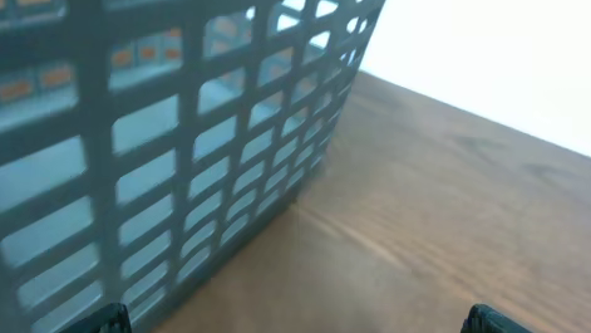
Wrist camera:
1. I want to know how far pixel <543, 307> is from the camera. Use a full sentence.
The distance from the camera to pixel <543, 307> is 31.3 cm.
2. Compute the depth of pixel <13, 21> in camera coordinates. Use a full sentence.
The depth of pixel <13, 21> is 8.4 cm.
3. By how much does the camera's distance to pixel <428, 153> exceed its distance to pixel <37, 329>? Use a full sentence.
The distance from the camera to pixel <428, 153> minus the distance to pixel <37, 329> comes out to 32.7 cm.
